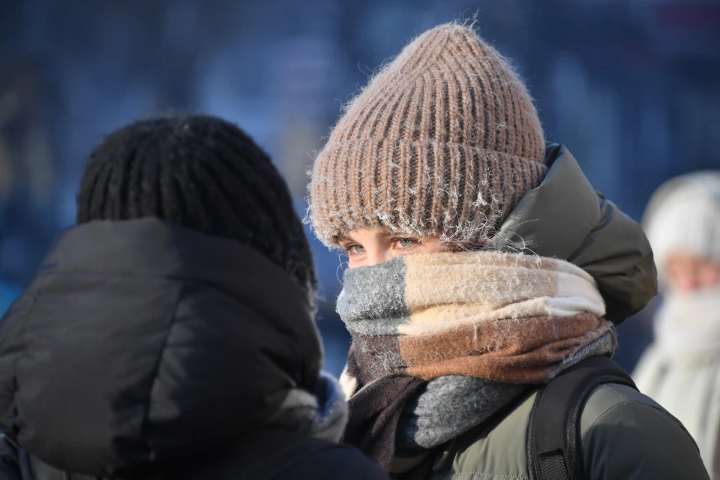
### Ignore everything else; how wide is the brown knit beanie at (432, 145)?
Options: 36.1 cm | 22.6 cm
22.6 cm

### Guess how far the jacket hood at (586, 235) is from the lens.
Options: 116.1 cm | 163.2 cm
116.1 cm

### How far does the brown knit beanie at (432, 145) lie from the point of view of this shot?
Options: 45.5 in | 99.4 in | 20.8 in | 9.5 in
45.5 in

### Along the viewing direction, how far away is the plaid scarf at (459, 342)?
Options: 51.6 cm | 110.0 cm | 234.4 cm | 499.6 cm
110.0 cm

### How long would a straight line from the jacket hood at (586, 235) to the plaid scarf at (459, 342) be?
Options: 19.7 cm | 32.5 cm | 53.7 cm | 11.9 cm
19.7 cm

